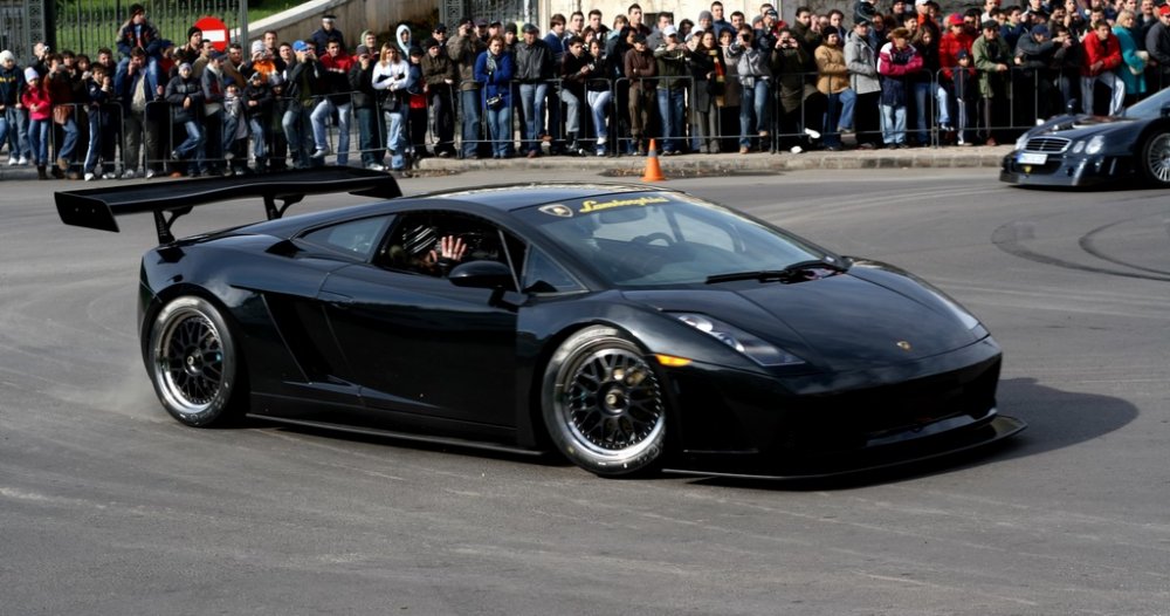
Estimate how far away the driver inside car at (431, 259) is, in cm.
837.5
